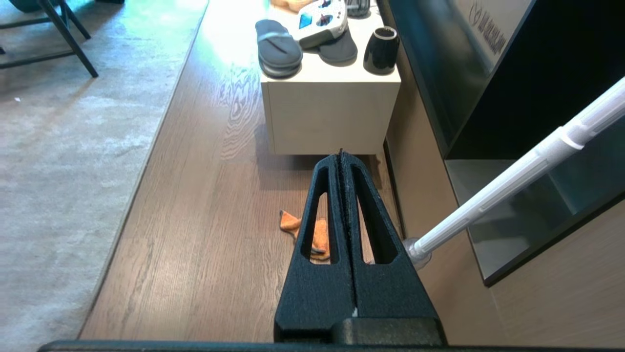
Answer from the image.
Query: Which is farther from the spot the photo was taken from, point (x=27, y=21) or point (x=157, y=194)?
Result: Point (x=27, y=21)
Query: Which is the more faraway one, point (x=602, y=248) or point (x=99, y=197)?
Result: Point (x=99, y=197)
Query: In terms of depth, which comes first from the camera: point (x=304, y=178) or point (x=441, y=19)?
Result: Point (x=441, y=19)
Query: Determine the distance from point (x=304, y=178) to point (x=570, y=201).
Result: 755 mm
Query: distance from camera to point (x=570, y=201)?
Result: 634 mm
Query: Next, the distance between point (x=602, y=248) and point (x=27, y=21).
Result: 2186 mm
